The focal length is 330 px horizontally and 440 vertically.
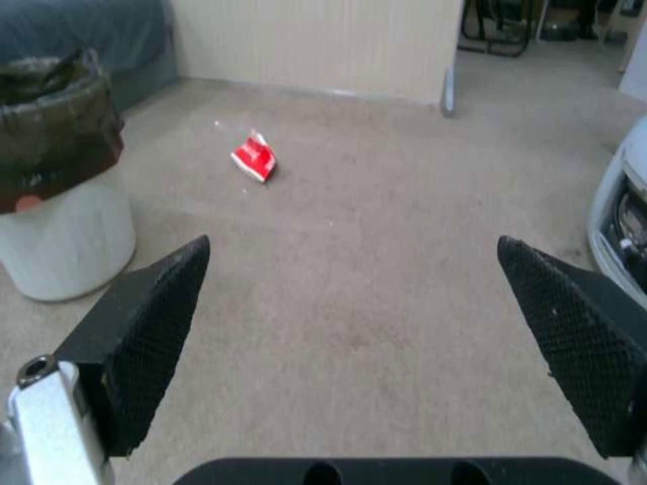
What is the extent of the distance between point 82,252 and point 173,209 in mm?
247

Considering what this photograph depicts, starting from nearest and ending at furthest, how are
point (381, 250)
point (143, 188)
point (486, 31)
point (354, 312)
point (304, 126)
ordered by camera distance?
point (354, 312) < point (381, 250) < point (143, 188) < point (304, 126) < point (486, 31)

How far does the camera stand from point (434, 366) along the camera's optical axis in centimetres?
51.8

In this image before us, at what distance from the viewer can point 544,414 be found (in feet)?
1.527

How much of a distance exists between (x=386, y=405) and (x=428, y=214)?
46.0 cm

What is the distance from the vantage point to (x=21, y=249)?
54.4 centimetres

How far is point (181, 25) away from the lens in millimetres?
1578

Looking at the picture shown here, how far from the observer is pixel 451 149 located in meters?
1.126

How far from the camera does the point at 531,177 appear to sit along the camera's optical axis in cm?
99.6

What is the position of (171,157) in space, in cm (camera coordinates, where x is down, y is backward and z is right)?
(-20.5, -102.9, -48.0)

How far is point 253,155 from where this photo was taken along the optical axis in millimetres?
1006

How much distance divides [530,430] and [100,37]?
1.452 meters

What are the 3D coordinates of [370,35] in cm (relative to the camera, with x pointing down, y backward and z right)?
(-68.8, -143.3, 20.2)

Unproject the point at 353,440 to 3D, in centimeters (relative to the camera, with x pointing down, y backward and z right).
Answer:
(19.6, -43.4, 3.9)

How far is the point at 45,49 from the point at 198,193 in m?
0.589

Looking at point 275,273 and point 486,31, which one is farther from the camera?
point 486,31

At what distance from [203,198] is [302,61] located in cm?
91.0

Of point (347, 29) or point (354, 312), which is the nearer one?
point (354, 312)

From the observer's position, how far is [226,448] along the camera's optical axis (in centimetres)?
42.3

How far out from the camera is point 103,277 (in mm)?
637

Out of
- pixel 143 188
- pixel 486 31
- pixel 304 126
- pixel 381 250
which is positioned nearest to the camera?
pixel 381 250

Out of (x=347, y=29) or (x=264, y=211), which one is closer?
(x=264, y=211)

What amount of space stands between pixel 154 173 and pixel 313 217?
50.2cm
